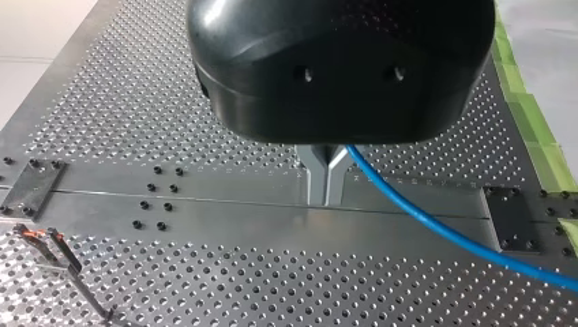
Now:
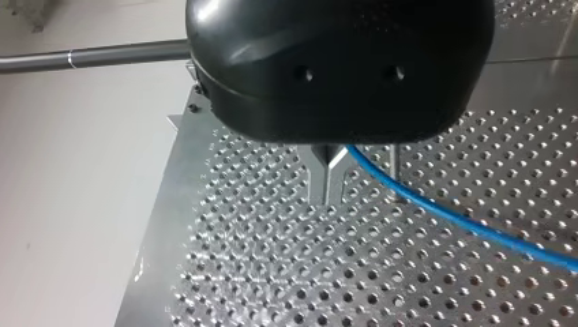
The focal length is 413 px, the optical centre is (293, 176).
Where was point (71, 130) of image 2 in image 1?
out of view
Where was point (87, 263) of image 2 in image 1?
out of view
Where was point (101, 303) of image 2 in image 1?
out of view
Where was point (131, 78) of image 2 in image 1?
out of view
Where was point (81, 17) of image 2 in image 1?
out of view
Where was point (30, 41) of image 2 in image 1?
out of view
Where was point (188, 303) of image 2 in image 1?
out of view
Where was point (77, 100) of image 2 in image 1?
out of view
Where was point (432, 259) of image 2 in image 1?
out of view
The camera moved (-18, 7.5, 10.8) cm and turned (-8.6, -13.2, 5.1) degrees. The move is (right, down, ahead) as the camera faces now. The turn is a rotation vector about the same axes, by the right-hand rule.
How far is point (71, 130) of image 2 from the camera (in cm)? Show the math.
Match in image 1: out of view, so can't triangulate
Depth ≈ 162.8 cm
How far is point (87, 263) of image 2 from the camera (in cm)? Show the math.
Match in image 1: out of view, so can't triangulate
Depth ≈ 130.8 cm
